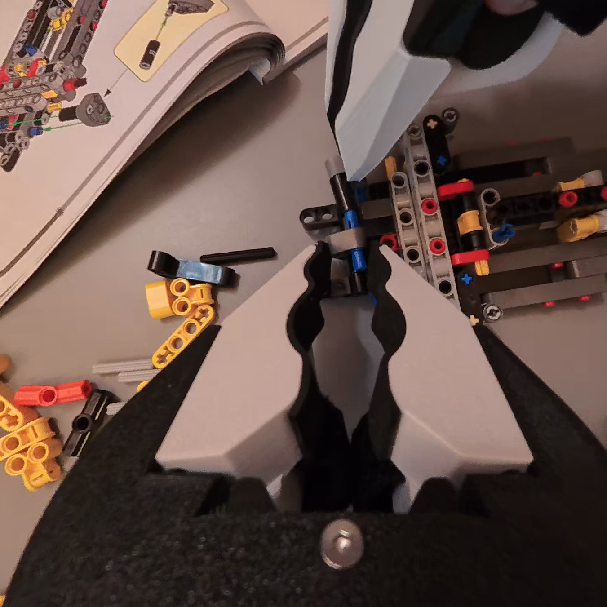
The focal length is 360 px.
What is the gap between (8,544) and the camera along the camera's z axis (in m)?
0.15

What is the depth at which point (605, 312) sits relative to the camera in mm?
148

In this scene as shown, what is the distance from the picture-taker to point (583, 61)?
165mm

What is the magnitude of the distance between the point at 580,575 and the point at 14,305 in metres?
0.20

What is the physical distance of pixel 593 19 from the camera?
7.0 cm

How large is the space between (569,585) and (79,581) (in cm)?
6.5

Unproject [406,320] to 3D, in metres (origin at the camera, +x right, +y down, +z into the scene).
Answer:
(0.029, 0.004, 0.094)

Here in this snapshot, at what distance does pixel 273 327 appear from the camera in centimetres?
9.6

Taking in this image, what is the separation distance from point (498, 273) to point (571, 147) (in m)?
0.06

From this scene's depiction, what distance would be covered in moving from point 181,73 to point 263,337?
0.383 feet

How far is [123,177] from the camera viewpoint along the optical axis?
6.76 inches

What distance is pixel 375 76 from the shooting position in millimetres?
90

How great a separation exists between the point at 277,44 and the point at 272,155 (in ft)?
0.15

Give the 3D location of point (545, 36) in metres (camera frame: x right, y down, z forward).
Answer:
(0.068, -0.075, 0.091)

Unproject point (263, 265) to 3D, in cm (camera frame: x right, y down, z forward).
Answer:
(-1.5, -1.8, 16.2)

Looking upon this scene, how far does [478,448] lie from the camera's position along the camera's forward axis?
0.208 ft

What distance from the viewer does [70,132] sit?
0.526ft
